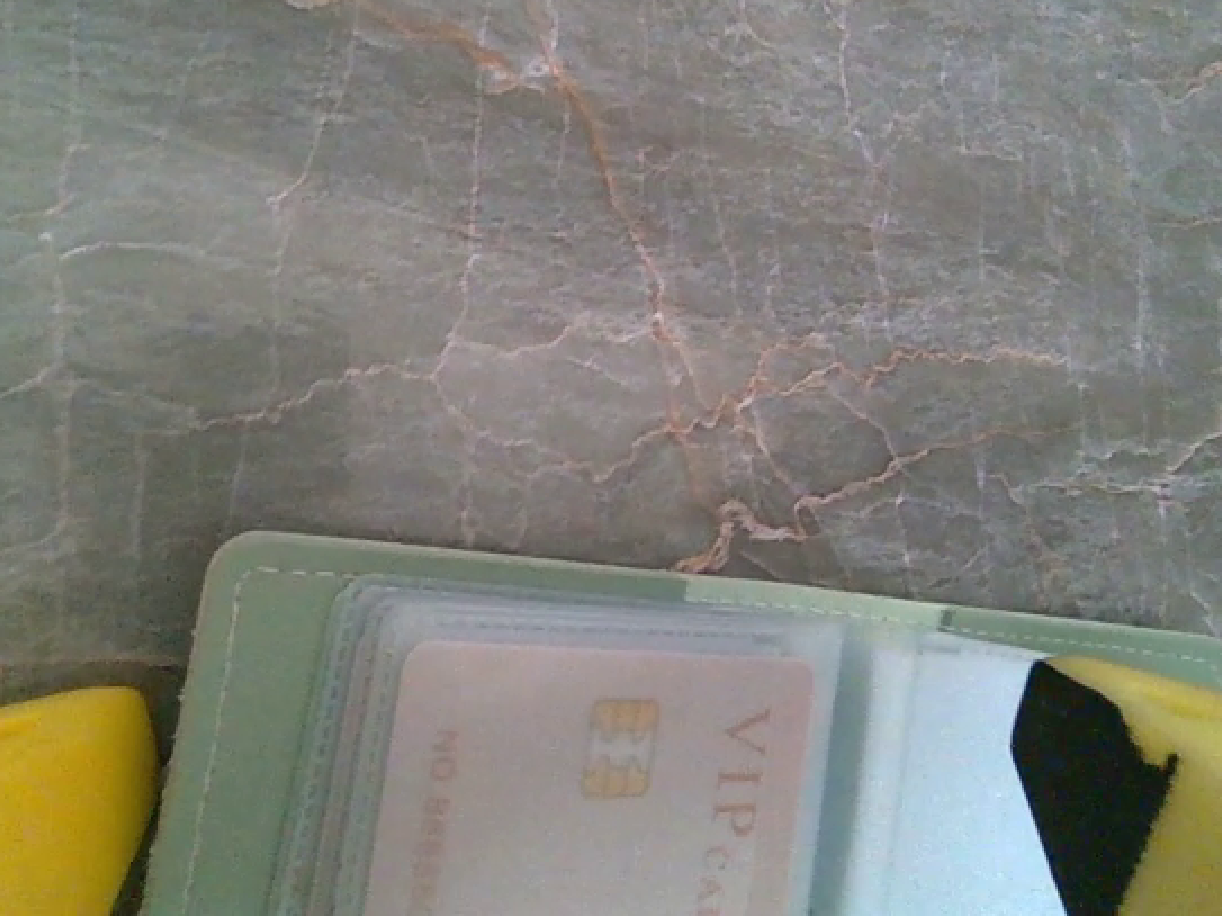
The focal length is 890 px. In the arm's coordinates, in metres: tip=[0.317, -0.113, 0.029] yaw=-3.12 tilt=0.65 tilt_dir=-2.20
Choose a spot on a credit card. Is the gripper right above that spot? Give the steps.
Credit card: pixel (536, 737)
Spot straight below the gripper: (553, 686)
Error right in the image ≈ -0.002 m
Error up in the image ≈ -0.005 m
Image right, in the arm's axes = (cos(yaw), sin(yaw)) = (cos(-3.12), sin(-3.12)) = (-1.000, -0.022)
Image up, in the arm's axes = (-sin(yaw), cos(yaw)) = (0.022, -1.000)
Move = error right * image right + error up * image up = -0.002 * (-1.000, -0.022) + (-0.005) * (0.022, -1.000) = (0.002, 0.005) m
Target = tip + move = (0.317, -0.113) + (0.002, 0.005) = (0.319, -0.108) m
Length of the move = sqrt(0.002^2 + 0.005^2) = 0.005 m
Lined up (within 0.02 m)? 0.005 < 0.02, so yes
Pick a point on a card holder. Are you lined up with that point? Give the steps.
Card holder: pixel (255, 737)
Spot straight below the gripper: (553, 686)
Error right in the image ≈ -0.031 m
Error up in the image ≈ -0.005 m
Image right, in the arm's axes = (cos(yaw), sin(yaw)) = (cos(-3.12), sin(-3.12)) = (-1.000, -0.022)
Image up, in the arm's axes = (-sin(yaw), cos(yaw)) = (0.022, -1.000)
Move = error right * image right + error up * image up = -0.031 * (-1.000, -0.022) + (-0.005) * (0.022, -1.000) = (0.031, 0.006) m
Target = tip + move = (0.317, -0.113) + (0.031, 0.006) = (0.348, -0.107) m
Length of the move = sqrt(0.031^2 + 0.006^2) = 0.032 m
Lined up (within 0.02 m)? 0.032 >= 0.02, so no
